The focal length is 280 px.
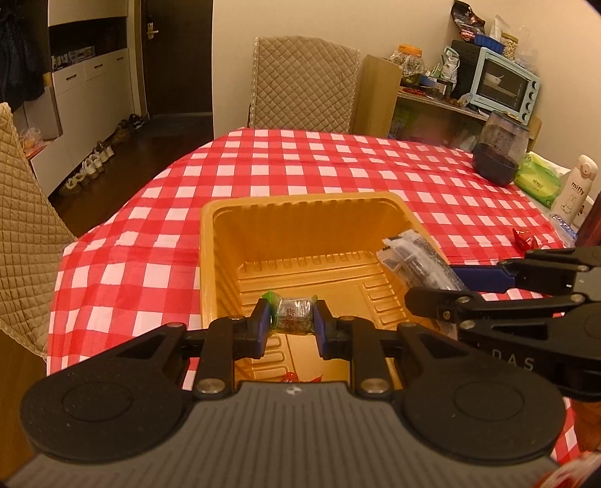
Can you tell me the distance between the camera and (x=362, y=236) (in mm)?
309

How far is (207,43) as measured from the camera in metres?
2.200

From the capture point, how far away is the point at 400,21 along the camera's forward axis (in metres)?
0.972

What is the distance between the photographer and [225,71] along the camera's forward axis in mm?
1139

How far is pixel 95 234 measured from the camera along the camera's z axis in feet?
1.027

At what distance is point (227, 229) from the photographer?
0.859ft

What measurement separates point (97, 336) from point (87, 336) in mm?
13

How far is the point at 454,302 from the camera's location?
0.427 feet

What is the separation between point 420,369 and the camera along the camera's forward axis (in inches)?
2.58

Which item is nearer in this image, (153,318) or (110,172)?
(153,318)

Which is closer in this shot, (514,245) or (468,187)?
(514,245)

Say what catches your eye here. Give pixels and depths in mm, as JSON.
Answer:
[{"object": "small green-ended candy", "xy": [293, 314], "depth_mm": 139}, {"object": "gold tray", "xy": [300, 207], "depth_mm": 274}]

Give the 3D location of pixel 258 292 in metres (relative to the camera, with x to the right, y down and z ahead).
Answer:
(-0.033, 0.054, 0.266)

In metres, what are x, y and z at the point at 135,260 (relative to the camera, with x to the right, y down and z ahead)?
(-0.172, 0.026, 0.271)

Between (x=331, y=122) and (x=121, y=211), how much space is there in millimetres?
982

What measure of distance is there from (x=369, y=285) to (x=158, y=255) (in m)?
0.230

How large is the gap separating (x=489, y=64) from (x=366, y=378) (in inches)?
55.55

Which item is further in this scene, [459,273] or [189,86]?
[189,86]
